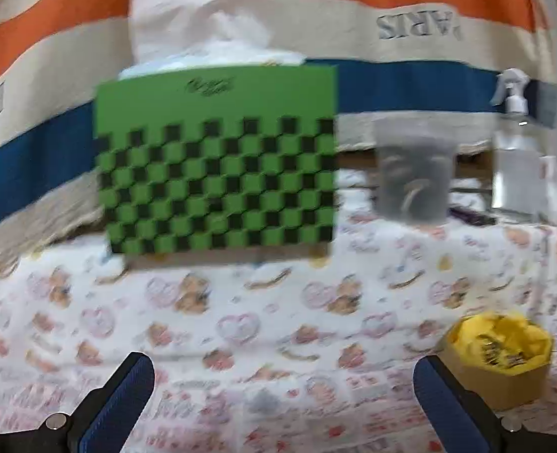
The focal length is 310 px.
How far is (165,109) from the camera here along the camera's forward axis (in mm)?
191

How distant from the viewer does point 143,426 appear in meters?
0.197

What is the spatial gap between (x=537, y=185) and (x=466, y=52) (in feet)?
0.643

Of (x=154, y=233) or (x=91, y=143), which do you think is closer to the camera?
(x=154, y=233)

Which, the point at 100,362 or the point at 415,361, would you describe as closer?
the point at 100,362

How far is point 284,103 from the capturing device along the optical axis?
0.202 meters

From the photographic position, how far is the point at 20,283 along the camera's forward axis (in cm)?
21.9

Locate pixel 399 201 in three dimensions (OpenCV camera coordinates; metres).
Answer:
(0.119, -0.027, 0.287)

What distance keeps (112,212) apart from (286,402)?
0.211m

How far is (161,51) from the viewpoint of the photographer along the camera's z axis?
0.245m

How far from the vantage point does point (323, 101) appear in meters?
0.205

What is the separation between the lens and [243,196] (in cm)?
21.3

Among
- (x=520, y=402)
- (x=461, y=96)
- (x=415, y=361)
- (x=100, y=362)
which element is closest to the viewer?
(x=520, y=402)

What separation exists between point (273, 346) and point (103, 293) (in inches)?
6.35

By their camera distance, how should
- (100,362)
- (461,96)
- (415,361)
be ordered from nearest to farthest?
(100,362)
(415,361)
(461,96)

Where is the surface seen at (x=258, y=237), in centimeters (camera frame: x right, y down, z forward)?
(-1.5, 0.8, 22.3)

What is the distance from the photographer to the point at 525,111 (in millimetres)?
290

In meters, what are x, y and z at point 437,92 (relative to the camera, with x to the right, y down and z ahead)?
(0.187, -0.165, 0.311)

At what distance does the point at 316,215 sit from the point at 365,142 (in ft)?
0.568

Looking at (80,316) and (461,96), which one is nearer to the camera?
(80,316)

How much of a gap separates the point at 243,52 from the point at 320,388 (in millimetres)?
308

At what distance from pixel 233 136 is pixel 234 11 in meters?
0.150

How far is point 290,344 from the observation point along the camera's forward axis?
0.267m
